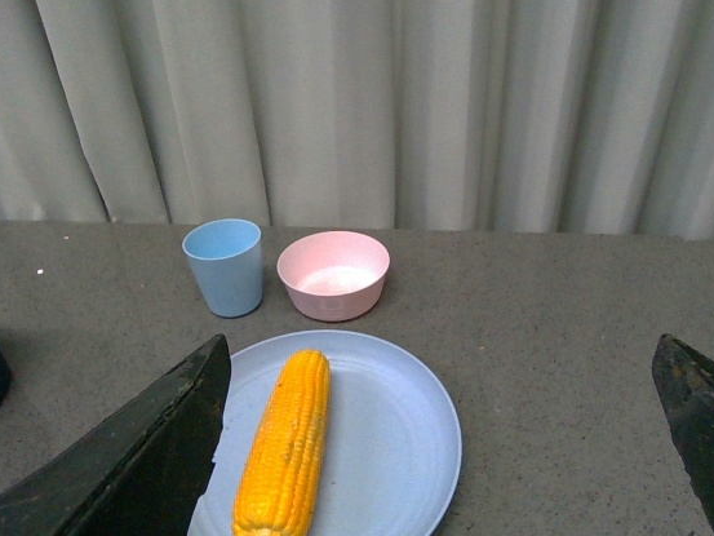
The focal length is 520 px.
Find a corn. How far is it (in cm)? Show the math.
Location: (287, 444)
Opposite edges: (254, 439), (325, 450)
Apparent size = √((325 - 254)² + (450 - 439)²) = 72 px
True size ≈ 5.0 cm
Distance from the camera = focal length · true size / apparent size = 520 · 5.0 / 72 = 36.1 cm
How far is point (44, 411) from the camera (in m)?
0.44
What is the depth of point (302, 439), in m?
0.36
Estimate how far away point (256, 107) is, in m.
0.64
